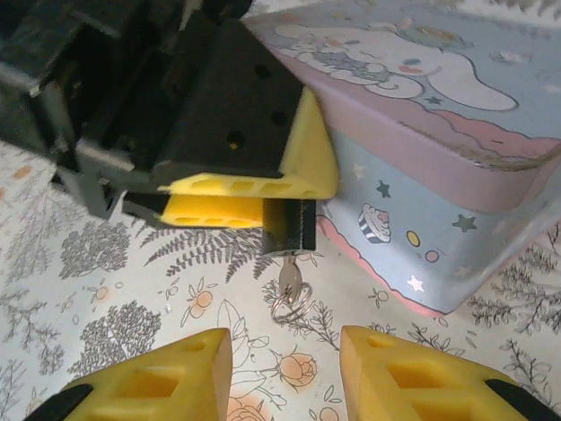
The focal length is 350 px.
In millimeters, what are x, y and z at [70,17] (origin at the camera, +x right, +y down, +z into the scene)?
(-49, -45, 81)

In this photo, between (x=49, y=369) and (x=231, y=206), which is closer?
(x=231, y=206)

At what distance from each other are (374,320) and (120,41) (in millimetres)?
160

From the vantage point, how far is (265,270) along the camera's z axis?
0.703 feet

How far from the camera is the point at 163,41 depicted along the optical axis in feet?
0.364

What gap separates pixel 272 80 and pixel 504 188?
77 millimetres

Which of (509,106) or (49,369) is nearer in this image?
(509,106)

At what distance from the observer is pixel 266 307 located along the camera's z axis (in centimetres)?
19.9

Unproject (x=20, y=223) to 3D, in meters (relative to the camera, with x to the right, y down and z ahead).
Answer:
(-0.239, 0.012, 0.319)

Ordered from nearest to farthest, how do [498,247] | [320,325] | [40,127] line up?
[40,127] → [498,247] → [320,325]

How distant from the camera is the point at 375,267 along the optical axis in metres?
0.151

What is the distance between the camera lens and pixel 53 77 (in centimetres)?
7.9

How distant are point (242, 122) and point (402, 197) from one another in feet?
0.193

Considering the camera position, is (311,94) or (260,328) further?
(260,328)

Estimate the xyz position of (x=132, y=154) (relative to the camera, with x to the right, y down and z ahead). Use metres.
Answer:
(-0.041, -0.016, 0.098)

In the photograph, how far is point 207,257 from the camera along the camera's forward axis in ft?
0.765

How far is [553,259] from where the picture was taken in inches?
6.71

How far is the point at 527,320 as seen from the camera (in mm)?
158

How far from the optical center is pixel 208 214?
5.81 inches

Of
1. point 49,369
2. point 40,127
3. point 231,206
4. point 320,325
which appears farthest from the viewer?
point 49,369

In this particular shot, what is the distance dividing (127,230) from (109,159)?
0.631 feet

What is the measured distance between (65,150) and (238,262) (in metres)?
0.136

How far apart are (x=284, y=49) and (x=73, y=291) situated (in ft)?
0.725
